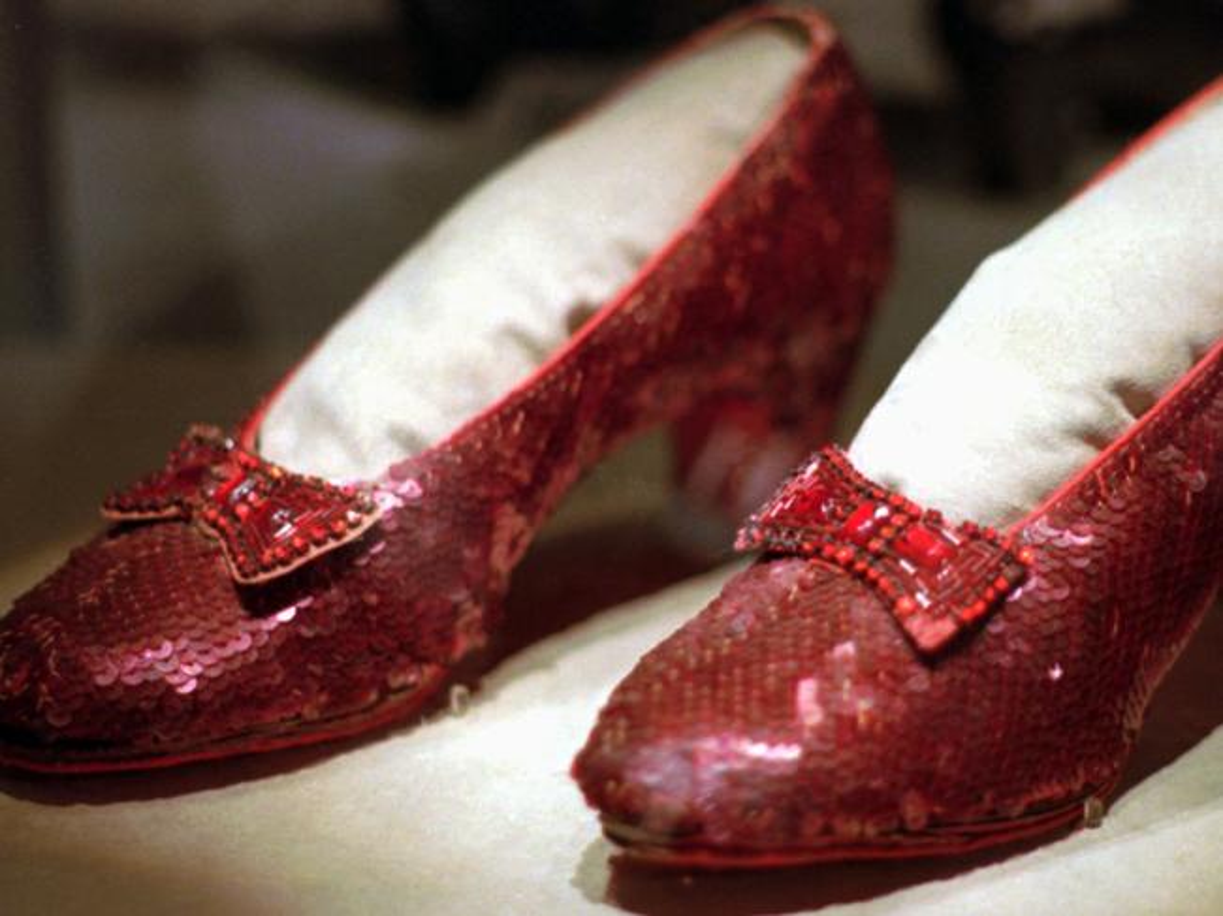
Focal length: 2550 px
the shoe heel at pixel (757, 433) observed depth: 67.5 centimetres.
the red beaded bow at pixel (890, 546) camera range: 50.9 centimetres.
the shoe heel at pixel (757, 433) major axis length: 6.1 centimetres.
